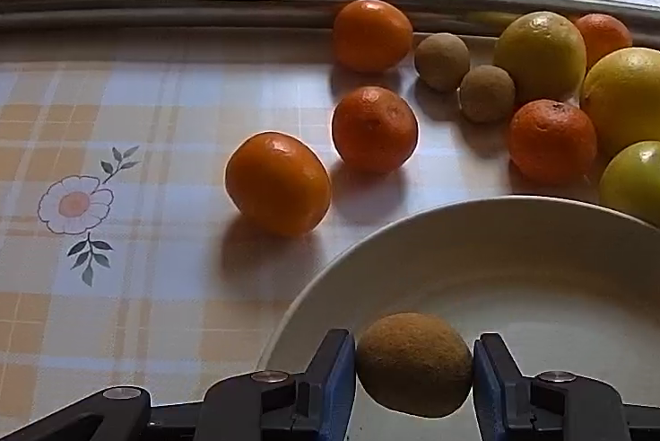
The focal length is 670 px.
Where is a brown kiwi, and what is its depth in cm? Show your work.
Position in the image: (412, 362)
Endpoints: (408, 415), (420, 313)
Apparent size = √((420 - 408)² + (415 - 313)²) = 103 px
Actual size ≈ 2.4 cm
Depth = focal length × actual size / apparent size = 670 × 2.4 / 103 = 15.6 cm
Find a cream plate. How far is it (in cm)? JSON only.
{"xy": [603, 292], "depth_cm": 24.6}
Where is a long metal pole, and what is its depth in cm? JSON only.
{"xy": [108, 1], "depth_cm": 30.7}
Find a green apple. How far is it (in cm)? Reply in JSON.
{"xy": [655, 188], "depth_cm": 24.8}
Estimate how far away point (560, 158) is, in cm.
27.8
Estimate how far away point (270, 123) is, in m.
0.292
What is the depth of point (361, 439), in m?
0.190
